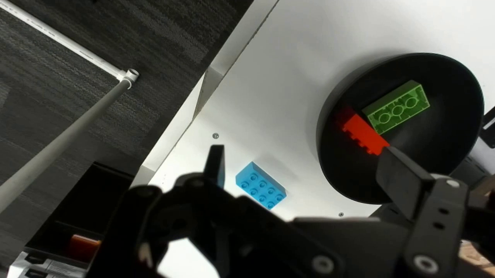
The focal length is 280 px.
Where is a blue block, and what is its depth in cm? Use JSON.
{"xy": [261, 185], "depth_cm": 37.1}
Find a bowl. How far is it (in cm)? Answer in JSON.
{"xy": [450, 133], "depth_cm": 32.8}
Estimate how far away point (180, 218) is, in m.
0.113
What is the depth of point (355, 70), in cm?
32.6
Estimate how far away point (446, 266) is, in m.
0.067
